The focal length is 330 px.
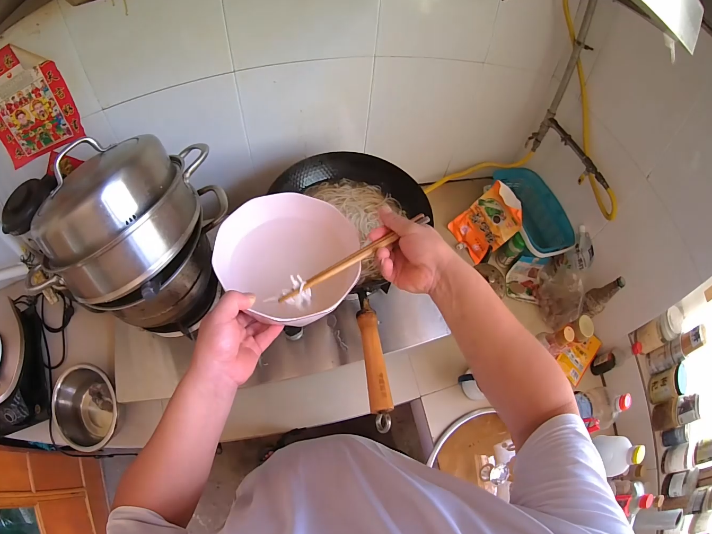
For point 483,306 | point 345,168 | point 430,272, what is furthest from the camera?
point 345,168

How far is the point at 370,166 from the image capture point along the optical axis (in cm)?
68.7

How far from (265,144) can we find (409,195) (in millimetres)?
358

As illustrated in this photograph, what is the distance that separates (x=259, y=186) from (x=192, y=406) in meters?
0.633

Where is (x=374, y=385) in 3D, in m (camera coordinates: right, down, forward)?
(0.029, 0.163, 0.430)

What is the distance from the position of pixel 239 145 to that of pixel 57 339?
2.512 ft

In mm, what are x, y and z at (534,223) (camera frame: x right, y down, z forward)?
(636, -149, 1022)

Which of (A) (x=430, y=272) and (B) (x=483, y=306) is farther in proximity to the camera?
(A) (x=430, y=272)

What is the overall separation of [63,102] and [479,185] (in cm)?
121.2

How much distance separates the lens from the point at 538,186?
3.063 ft

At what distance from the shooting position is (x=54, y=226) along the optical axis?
0.288 meters

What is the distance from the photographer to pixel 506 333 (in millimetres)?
344

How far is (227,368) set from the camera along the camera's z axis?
1.099ft

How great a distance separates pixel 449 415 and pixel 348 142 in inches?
28.10

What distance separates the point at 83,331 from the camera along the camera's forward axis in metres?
0.665

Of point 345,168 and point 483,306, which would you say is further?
point 345,168

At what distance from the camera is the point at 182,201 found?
0.423 meters

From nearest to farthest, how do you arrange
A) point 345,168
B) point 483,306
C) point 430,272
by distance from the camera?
point 483,306 < point 430,272 < point 345,168

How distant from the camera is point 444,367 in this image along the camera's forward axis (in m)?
0.737

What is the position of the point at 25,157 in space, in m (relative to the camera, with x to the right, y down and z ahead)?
(-0.785, -0.271, 0.440)

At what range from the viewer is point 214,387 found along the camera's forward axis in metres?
0.318

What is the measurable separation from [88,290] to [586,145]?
114.3 cm
